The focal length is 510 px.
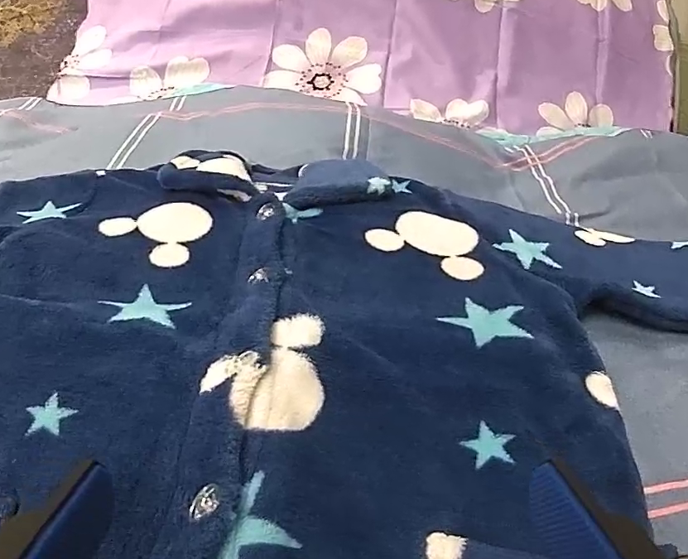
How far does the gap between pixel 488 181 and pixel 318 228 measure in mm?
414

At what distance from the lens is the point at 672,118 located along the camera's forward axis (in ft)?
3.367

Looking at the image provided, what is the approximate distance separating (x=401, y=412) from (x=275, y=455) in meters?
0.064

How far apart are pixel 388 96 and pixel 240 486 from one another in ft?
3.146

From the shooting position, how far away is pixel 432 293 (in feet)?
1.049

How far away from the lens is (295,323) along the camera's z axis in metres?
0.273

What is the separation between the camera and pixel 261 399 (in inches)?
8.76

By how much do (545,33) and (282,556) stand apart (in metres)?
1.192

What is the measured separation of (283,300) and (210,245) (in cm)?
9.0

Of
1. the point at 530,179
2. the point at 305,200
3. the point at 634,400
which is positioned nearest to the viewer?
the point at 634,400

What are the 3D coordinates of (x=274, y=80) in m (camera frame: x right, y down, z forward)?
(-0.141, -0.418, 0.996)

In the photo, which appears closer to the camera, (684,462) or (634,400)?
(684,462)

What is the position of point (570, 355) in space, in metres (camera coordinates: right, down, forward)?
(0.130, 0.042, 0.268)

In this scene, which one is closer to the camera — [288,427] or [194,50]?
[288,427]

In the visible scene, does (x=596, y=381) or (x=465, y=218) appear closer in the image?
(x=596, y=381)

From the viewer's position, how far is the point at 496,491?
0.196 meters

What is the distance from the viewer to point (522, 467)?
0.207m

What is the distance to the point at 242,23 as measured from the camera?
985 millimetres

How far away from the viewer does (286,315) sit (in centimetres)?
28.0

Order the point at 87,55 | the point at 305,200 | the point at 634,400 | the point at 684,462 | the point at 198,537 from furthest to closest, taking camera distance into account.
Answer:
1. the point at 87,55
2. the point at 305,200
3. the point at 634,400
4. the point at 684,462
5. the point at 198,537

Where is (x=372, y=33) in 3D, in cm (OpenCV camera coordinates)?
(6.5, -53.2, 100.1)

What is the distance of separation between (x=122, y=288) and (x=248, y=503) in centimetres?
17.6

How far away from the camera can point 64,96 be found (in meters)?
0.934
